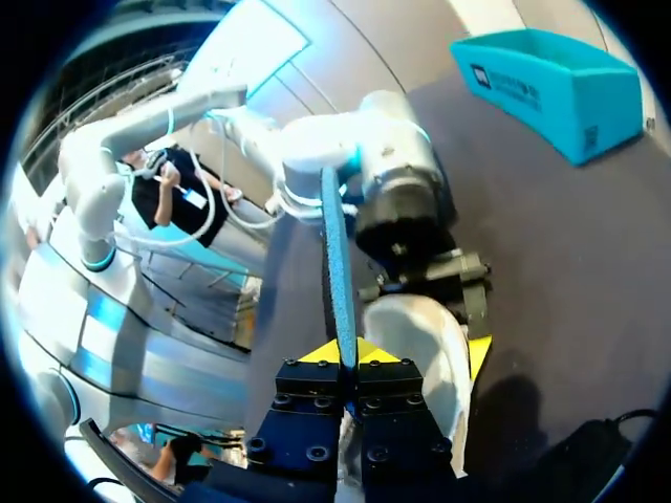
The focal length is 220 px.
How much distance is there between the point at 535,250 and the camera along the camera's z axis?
0.179 meters

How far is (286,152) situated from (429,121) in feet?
1.161

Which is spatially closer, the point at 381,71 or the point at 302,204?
the point at 302,204

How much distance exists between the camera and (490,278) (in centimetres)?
20.4

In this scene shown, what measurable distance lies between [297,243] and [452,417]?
436 millimetres

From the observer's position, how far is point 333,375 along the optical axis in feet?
0.260

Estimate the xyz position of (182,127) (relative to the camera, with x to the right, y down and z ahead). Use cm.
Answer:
(-37.6, -29.4, 32.3)

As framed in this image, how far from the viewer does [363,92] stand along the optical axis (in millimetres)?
1404

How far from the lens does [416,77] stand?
45.85 inches

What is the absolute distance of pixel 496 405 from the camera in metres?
0.137

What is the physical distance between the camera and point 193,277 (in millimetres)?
1759

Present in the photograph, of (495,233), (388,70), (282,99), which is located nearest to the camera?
(495,233)

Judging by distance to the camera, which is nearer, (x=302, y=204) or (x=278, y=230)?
(x=302, y=204)

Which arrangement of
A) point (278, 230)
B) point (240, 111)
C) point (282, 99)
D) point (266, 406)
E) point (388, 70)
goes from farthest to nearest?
point (282, 99)
point (388, 70)
point (278, 230)
point (240, 111)
point (266, 406)

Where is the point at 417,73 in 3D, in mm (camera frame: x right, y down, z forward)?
(493, -1340, 1134)

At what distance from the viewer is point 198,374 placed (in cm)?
47.0

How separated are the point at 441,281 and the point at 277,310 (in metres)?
0.322

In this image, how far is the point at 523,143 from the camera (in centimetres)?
23.6

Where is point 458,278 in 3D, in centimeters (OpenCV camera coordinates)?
(9.4, 1.8, 17.5)

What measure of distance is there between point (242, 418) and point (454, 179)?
0.884 meters

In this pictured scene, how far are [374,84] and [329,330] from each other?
1.786 metres

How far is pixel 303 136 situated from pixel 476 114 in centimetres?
35.9

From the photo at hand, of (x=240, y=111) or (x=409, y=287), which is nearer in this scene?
(x=409, y=287)
